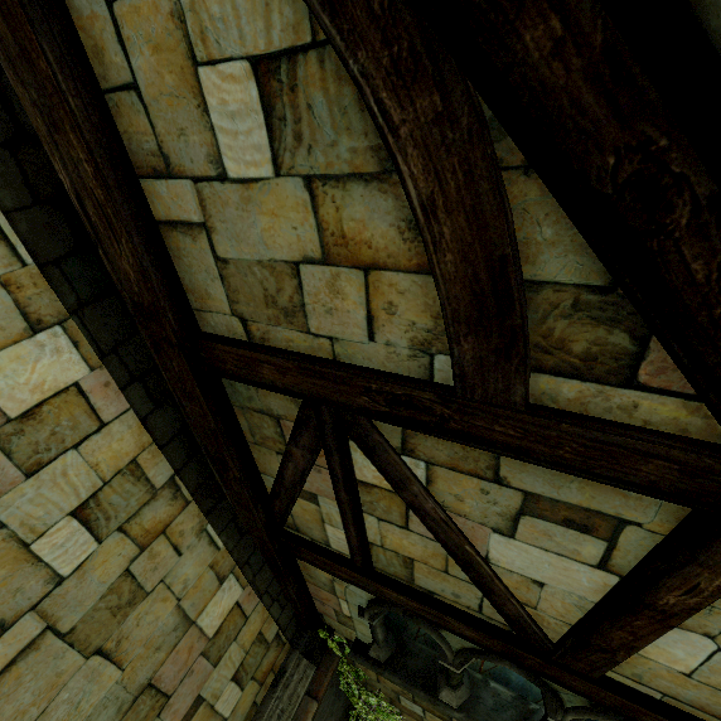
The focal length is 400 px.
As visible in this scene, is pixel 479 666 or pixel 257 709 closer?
pixel 257 709

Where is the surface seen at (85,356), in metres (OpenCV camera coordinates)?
(-1.76, -0.03, 2.57)

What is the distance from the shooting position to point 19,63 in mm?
1800

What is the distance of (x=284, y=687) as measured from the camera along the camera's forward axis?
193 inches

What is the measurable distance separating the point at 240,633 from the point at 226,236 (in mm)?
4180

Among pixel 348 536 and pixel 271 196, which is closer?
pixel 271 196

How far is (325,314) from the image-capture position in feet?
6.90

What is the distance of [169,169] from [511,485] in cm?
243

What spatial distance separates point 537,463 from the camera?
193 cm

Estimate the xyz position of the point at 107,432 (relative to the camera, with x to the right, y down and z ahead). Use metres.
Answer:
(-1.73, 0.50, 2.76)

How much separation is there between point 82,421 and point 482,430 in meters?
2.48

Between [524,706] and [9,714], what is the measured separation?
4750 millimetres

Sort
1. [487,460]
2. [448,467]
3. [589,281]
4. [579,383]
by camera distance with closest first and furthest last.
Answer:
[589,281] < [579,383] < [487,460] < [448,467]

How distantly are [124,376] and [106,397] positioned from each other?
18 cm

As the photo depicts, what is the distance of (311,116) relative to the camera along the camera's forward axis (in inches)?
60.4

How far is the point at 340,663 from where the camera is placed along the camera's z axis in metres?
6.01

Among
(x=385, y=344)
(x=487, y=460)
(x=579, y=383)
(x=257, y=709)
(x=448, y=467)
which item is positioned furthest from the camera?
(x=257, y=709)

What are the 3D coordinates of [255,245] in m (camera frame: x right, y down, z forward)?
(-0.53, -0.59, 2.05)

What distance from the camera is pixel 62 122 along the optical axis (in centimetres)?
189

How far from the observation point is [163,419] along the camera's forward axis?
10.2 ft

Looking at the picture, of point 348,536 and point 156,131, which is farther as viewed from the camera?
point 348,536

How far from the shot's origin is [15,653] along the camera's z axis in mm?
2446

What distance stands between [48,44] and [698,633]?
4287 millimetres
